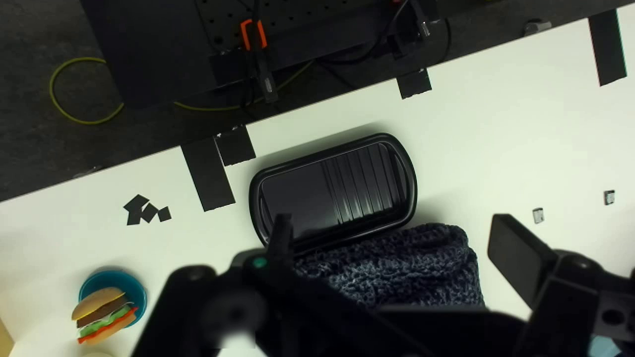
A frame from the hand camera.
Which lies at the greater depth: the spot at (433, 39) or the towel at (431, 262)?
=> spot at (433, 39)
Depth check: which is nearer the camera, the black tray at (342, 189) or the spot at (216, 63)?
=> spot at (216, 63)
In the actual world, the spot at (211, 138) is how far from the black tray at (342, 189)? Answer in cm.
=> 21.8
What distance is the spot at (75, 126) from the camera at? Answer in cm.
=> 129.7
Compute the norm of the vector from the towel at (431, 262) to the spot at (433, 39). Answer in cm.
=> 105.7
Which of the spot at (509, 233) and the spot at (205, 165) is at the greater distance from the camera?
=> spot at (205, 165)
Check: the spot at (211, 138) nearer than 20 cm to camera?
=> no
